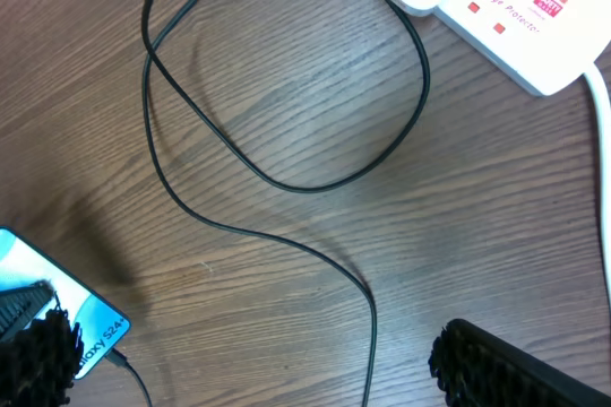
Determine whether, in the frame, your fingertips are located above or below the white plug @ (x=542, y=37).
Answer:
Below
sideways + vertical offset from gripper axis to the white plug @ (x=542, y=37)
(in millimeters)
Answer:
Right: 181 millimeters, up: 70 millimeters
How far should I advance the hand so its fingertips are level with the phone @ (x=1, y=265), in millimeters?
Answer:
189 millimeters
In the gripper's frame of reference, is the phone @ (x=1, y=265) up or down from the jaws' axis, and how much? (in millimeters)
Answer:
Down: 109 millimeters
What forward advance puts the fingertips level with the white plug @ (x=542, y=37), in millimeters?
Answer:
193 millimeters
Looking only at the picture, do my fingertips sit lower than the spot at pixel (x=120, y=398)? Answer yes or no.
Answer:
No
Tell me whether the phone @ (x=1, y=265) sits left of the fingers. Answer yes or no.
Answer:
Yes
